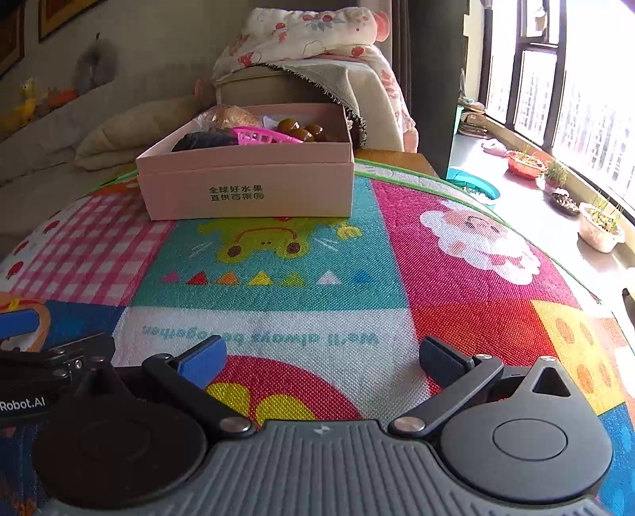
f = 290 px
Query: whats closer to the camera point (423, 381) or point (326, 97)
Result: Point (423, 381)
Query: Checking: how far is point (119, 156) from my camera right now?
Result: 61.5 centimeters
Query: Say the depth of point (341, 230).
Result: 24.1 centimeters
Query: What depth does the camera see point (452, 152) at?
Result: 205.5 centimeters
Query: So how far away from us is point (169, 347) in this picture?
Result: 15.3 centimeters
